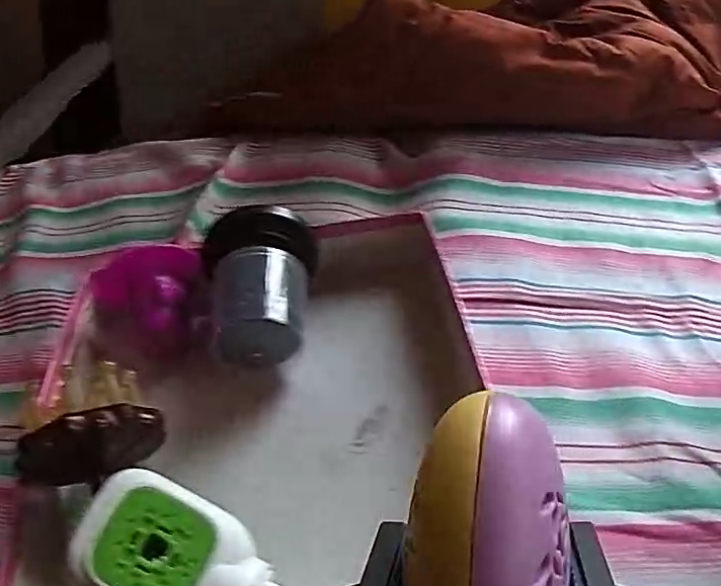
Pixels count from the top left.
Who's farther from the camera here, the spot at <657, 298> or the spot at <143, 568>?
Answer:
spot at <657, 298>
Does the spot at <304, 478> or the spot at <314, 369> sit farther from the camera?
Answer:
spot at <314, 369>
Is the spot at <430, 299> at less than 210 millimeters from the camera? (Y/N)
Answer:
N
